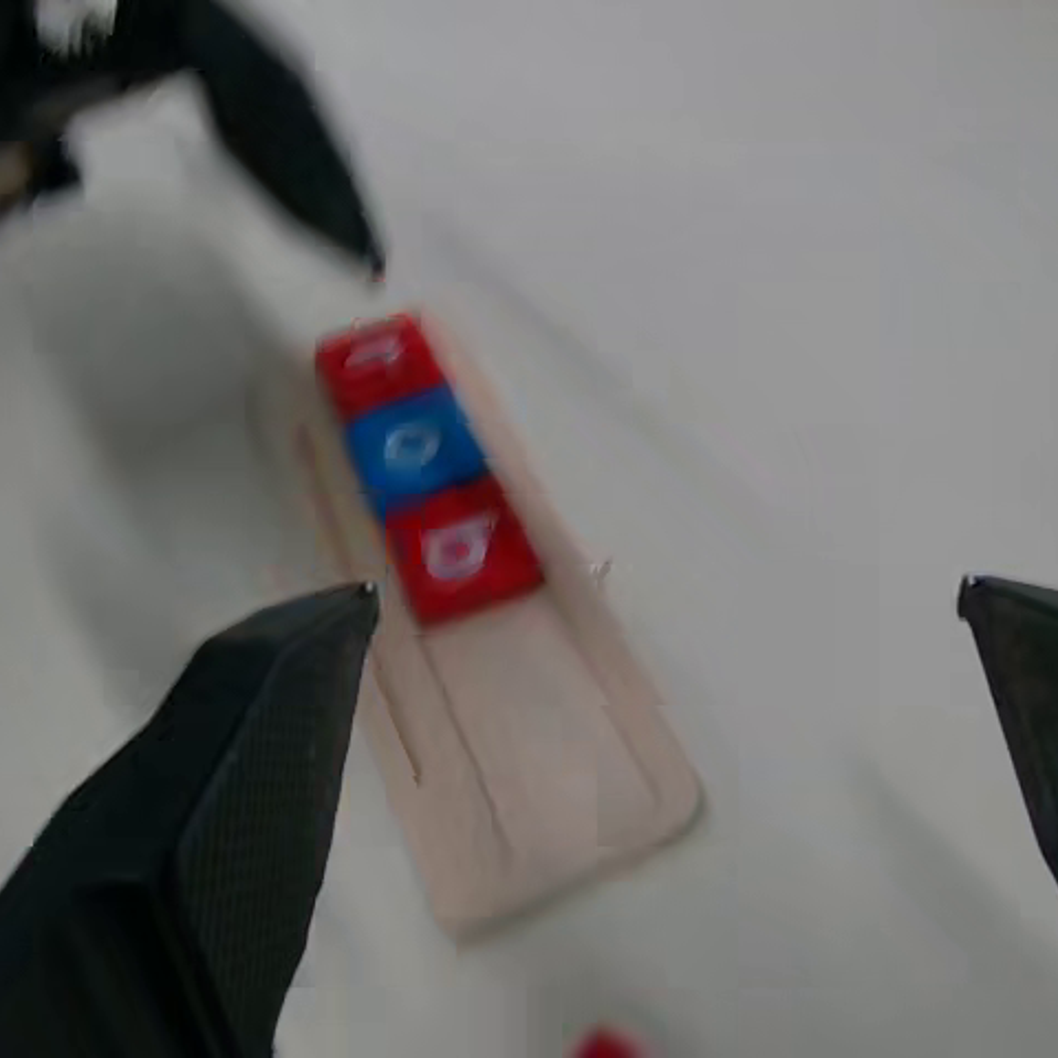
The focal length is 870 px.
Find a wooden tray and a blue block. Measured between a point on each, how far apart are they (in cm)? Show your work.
Wooden tray: pixel (532, 761), depth ≈ 19.7 cm
Blue block: pixel (413, 450), depth ≈ 23.0 cm
Difference in the image plane ≈ 8.0 cm
Depth difference = 23.0 − 19.7 = 3.3 cm
Straight-line distance = √(difference in the image plane² + depth difference²) = √(8.0² + 3.3²) = 8.7 cm
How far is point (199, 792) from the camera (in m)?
0.061
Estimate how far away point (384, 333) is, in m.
0.252
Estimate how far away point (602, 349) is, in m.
0.275
